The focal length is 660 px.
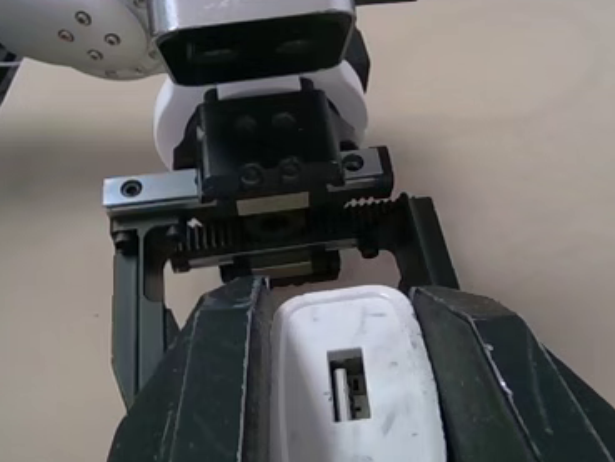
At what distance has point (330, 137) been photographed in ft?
0.556

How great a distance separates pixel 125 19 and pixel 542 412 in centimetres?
20.1

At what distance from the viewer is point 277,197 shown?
166mm

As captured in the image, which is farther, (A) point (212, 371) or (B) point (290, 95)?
(B) point (290, 95)

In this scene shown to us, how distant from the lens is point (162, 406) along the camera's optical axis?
0.066m

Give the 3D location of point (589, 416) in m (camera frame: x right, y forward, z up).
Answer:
(0.028, 0.065, -0.018)

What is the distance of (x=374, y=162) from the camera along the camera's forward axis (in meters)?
0.170

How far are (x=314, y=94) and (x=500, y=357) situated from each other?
11.5 centimetres

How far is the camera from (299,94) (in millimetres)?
173

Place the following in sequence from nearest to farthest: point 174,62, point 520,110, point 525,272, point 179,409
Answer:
point 179,409 → point 174,62 → point 525,272 → point 520,110

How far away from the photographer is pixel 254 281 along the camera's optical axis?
94mm

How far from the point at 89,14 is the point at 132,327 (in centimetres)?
12.9

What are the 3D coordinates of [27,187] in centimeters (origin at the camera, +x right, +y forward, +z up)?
(-11.9, 27.7, 1.8)

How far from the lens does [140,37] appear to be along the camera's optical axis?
228 millimetres

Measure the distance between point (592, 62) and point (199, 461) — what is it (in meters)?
0.317

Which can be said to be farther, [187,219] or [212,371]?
[187,219]

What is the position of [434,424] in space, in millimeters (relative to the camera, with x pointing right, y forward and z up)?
(15, 79, -23)

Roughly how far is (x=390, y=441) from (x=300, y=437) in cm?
1.1

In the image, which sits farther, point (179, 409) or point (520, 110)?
point (520, 110)

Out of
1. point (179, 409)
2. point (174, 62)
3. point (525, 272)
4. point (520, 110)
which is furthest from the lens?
point (520, 110)

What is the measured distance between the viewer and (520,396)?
0.066 metres

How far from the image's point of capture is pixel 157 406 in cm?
6.6

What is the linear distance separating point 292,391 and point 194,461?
2.6 centimetres
